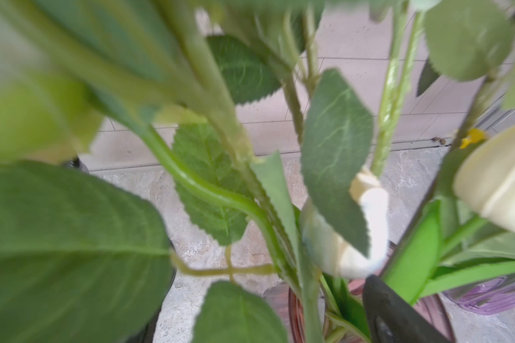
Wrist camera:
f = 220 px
- finger-to-purple vase gap: 0.40 m.
